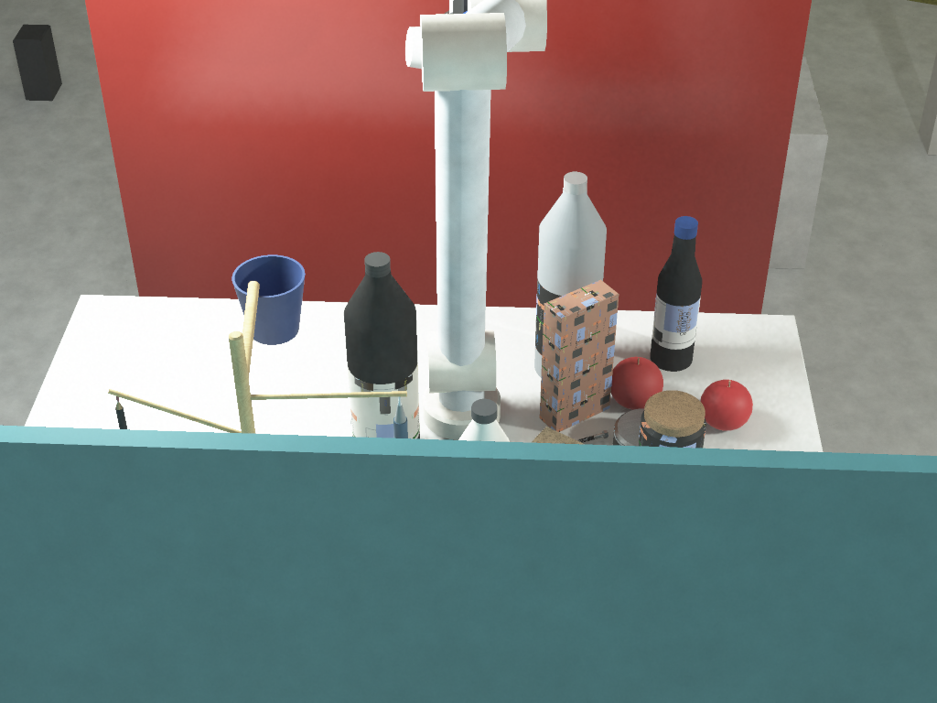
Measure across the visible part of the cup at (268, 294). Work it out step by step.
Actual size ≈ 10.8 cm
Opposite edges: (268, 255), (268, 344)
Apparent size = 344 - 255 = 89 px
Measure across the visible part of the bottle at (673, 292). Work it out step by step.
Actual size ≈ 5.8 cm
Opposite edges: (657, 291), (700, 296)
Apparent size = √((700 - 657)² + (296 - 291)²) = 43 px
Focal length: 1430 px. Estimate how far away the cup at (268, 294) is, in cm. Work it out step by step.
Depth = focal length × actual size / apparent size = 1430 × 10.8 / 89 = 173.5 cm
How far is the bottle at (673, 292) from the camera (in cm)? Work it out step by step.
Depth = focal length × actual size / apparent size = 1430 × 5.8 / 43 = 192.9 cm
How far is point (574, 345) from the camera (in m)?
1.828
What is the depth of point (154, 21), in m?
2.178
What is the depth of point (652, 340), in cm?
200.4
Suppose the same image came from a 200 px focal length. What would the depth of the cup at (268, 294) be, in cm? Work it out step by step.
Depth = focal length × actual size / apparent size = 200 × 10.8 / 89 = 24.3 cm
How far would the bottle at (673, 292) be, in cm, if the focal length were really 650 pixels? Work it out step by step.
Depth = focal length × actual size / apparent size = 650 × 5.8 / 43 = 87.7 cm
